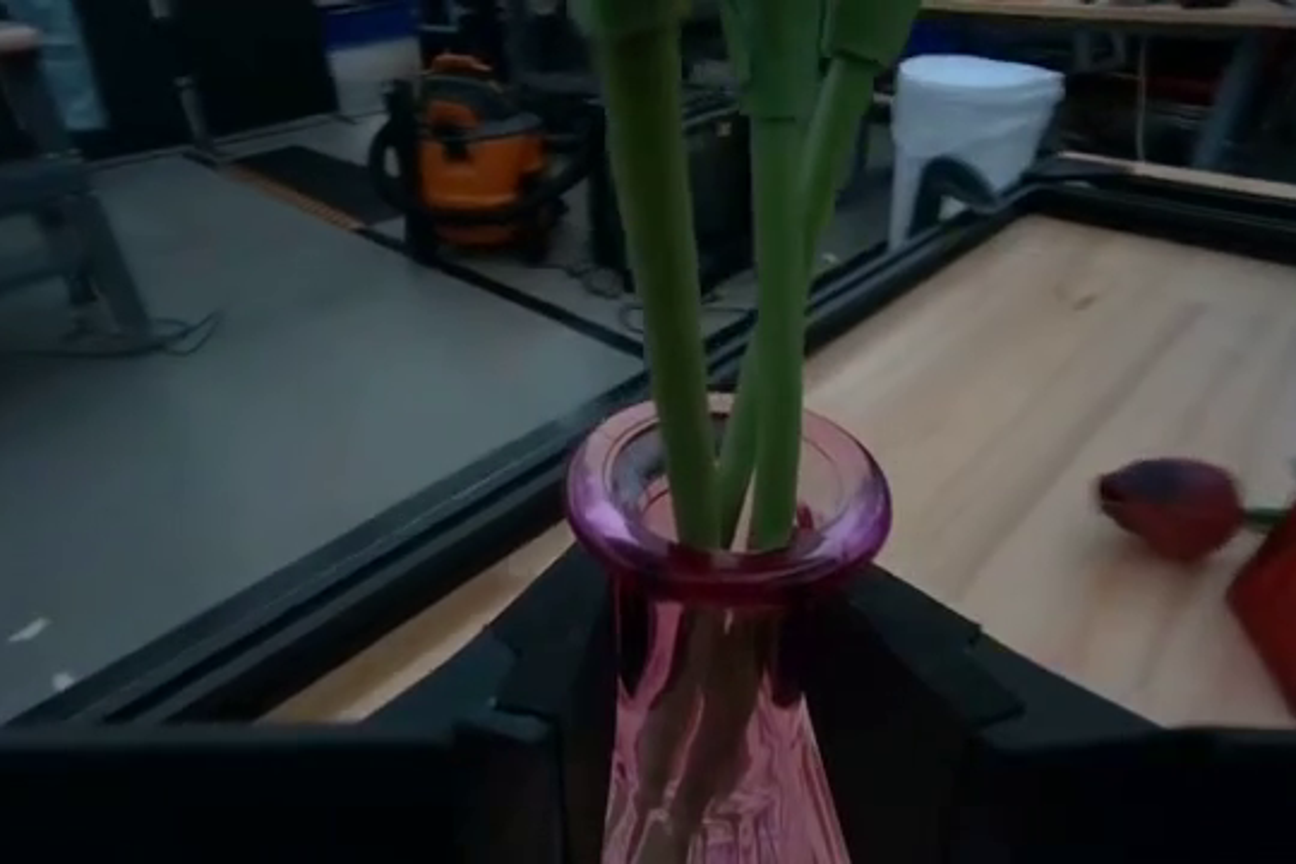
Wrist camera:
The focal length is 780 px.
<question>Toward the green stem at (634,58): must the maroon flower at (1167,500) shift left or right in the frame? Answer in JSON.</question>
<answer>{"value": "left"}</answer>
<question>Is the maroon flower at (1167,500) slimmer than 0.8 in? Answer in JSON.</question>
<answer>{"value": false}</answer>
<question>Which way, up or down in the image, would the green stem at (634,58) have to slide to end up at the maroon flower at (1167,500)? Answer in JSON.</question>
<answer>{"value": "down"}</answer>
<question>The maroon flower at (1167,500) is the goal; which way does the green stem at (634,58) move relative to the camera: farther or closer? Answer in JSON.</question>
<answer>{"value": "farther"}</answer>
